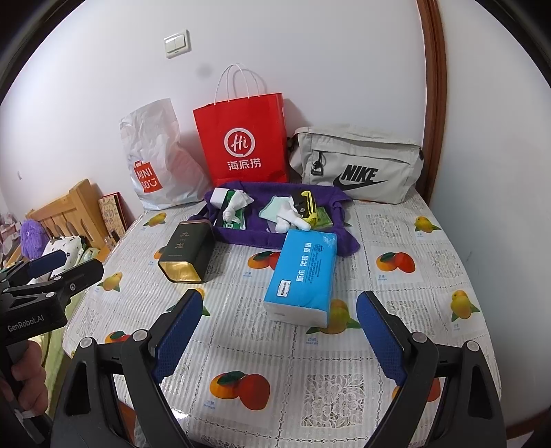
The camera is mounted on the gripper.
- Can you measure the surface at (180, 185) to the surface at (314, 117)? No need to be exact. Write numbers in words.
- forty-five centimetres
- The surface at (314, 117) farther than the surface at (335, 333) by? No need to be exact. Write numbers in words.
- thirty centimetres
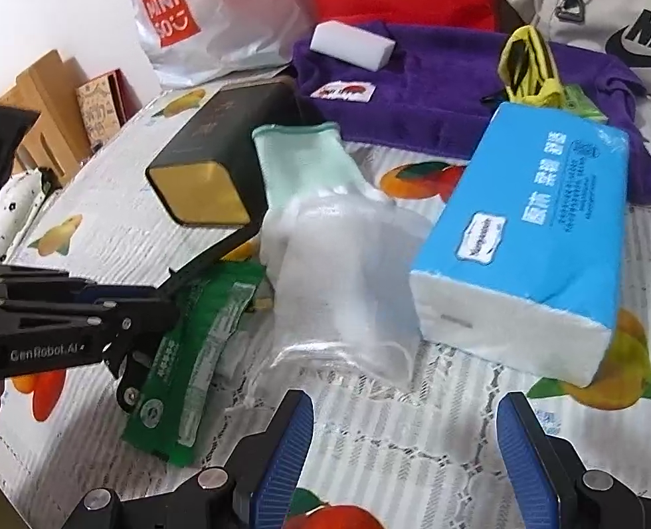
- Can you measure the surface at (471, 65) to the surface at (246, 138)? No need to be exact. Write numbers in words.
- twenty-seven centimetres
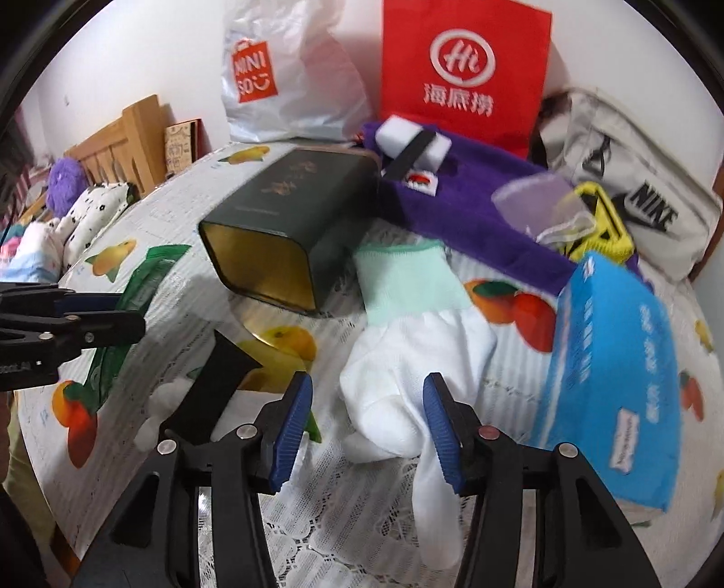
- Can you measure the surface at (360, 183) to the surface at (434, 228)? No need to be exact. Write numbers in words.
- seven centimetres
